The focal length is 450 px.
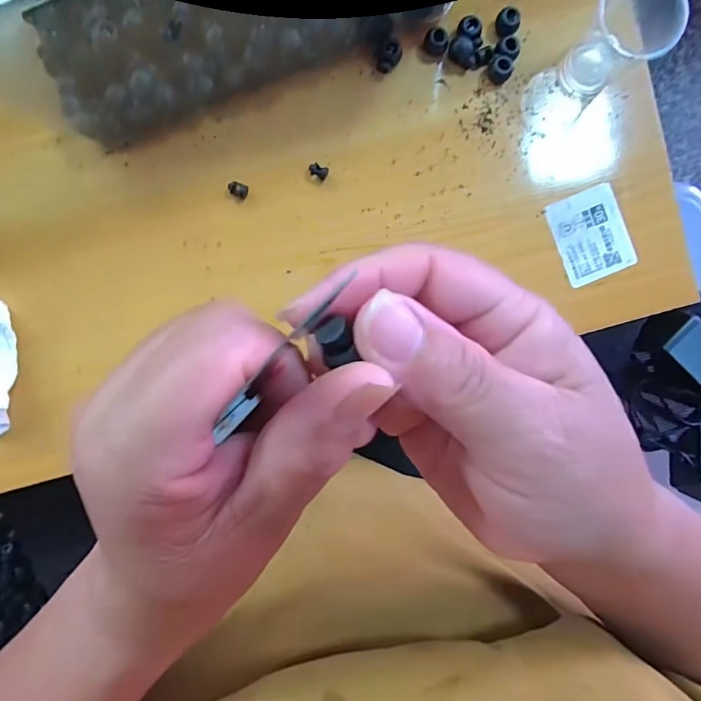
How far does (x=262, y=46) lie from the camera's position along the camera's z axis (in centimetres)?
26.0

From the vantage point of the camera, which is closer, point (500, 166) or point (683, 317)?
point (500, 166)

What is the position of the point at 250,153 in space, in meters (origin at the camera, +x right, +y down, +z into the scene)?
(-0.066, -0.131, 0.299)

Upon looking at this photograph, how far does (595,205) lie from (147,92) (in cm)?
29.5

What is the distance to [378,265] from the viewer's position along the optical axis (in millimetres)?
115

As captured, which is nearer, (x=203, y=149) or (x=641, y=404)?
(x=203, y=149)

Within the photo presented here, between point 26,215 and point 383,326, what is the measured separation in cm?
30.9

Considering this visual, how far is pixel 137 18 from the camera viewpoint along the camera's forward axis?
249mm

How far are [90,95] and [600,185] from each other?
332 mm

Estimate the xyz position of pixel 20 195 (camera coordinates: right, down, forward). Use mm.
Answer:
(-219, -103, 298)

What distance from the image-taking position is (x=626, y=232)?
1.009 ft

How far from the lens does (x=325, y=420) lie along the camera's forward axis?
0.335ft

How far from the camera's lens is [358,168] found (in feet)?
0.99

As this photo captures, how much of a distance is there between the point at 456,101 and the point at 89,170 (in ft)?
0.82

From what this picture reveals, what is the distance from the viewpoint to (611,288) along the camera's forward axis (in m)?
0.31

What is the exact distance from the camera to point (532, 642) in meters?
0.19

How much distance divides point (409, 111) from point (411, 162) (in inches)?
1.34

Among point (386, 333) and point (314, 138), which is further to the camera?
point (314, 138)

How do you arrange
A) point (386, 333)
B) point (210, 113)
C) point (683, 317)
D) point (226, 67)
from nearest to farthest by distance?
1. point (386, 333)
2. point (226, 67)
3. point (210, 113)
4. point (683, 317)

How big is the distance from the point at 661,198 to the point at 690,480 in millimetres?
385

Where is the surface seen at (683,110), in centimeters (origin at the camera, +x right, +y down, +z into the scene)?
(60.7, -43.7, 82.0)

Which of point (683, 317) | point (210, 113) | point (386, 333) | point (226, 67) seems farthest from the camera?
point (683, 317)

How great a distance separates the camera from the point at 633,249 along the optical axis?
0.31 m
